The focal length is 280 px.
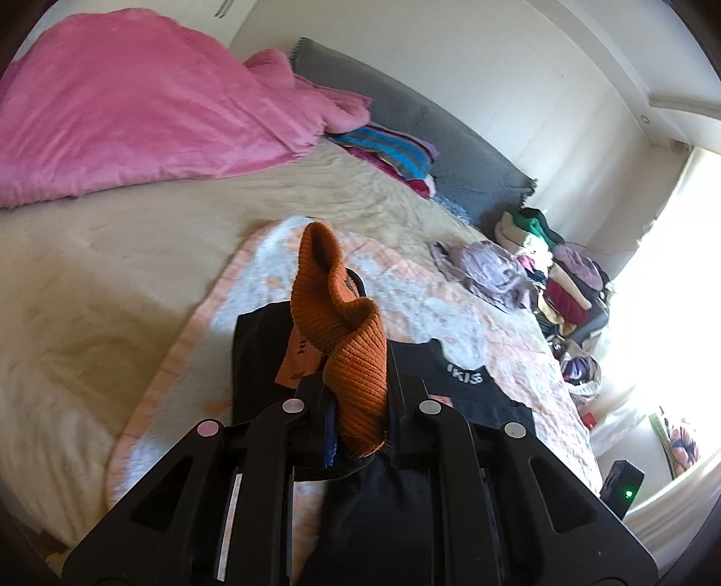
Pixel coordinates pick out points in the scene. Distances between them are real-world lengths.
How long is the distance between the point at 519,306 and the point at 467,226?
0.91 meters

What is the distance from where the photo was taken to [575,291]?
150.9 cm

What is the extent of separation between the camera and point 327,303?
0.11m

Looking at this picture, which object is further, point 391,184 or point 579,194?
point 579,194

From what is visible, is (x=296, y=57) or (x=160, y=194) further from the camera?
(x=296, y=57)

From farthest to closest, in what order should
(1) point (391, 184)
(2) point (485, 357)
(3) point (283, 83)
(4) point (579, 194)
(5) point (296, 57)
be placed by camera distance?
(4) point (579, 194)
(5) point (296, 57)
(1) point (391, 184)
(3) point (283, 83)
(2) point (485, 357)

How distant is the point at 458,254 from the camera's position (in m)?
0.85

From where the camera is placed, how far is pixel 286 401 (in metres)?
0.08

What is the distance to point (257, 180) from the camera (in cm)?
60.2

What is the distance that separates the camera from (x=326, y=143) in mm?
1381

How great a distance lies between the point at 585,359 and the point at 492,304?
1.20 meters

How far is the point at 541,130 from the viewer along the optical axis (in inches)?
66.42

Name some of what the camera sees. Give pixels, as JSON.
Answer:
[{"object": "bed", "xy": [90, 280]}]

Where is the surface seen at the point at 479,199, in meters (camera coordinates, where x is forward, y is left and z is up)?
(1.865, -0.890, 0.654)

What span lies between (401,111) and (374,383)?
2.05 meters

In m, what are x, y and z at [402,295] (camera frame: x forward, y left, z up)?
(0.529, -0.081, -0.014)

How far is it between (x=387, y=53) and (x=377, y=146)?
98.1cm

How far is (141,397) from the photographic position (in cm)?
16.6
